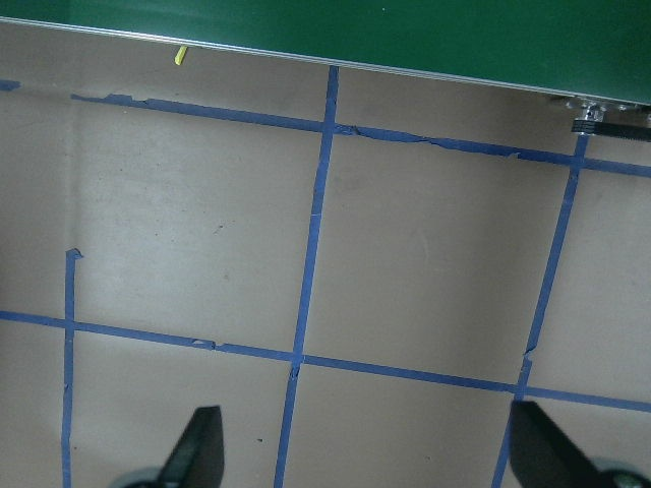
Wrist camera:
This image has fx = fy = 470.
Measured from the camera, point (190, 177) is 46 centimeters away.
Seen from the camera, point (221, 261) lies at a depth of 48 centimeters.
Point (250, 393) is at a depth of 51 centimeters.
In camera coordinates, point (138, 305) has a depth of 49 centimeters.
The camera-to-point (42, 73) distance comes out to 45 centimeters.
